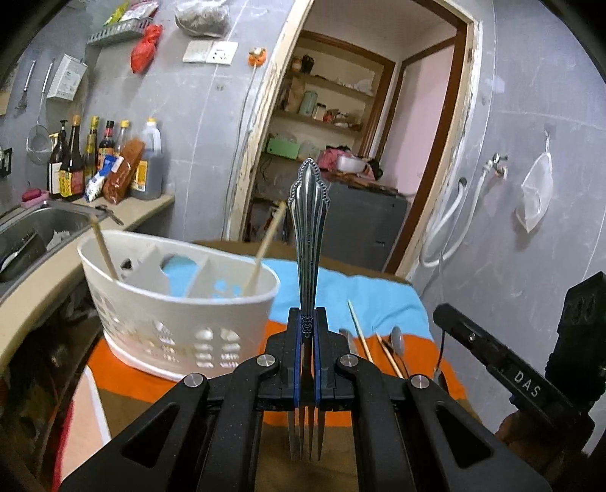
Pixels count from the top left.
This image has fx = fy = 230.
Which one is farther, camera-wise: the open doorway at (360, 113) or the spoon at (397, 338)?
A) the spoon
B) the open doorway
Answer:
B)
which of the spot at (467, 391) and the spot at (343, 223) does the camera see from farther away
A) the spot at (467, 391)
B) the spot at (343, 223)
Answer:
B)
Distance of the open doorway at (360, 113) relative to the steel fork at (309, 226)?
A) 2173 mm
B) 6203 mm
C) 1287 mm
D) 3672 mm
Answer:
A)
Of the two, the steel fork at (309, 226) and the white perforated utensil caddy at (159, 325), which one is farther back?
A) the steel fork
B) the white perforated utensil caddy
Answer:
B)
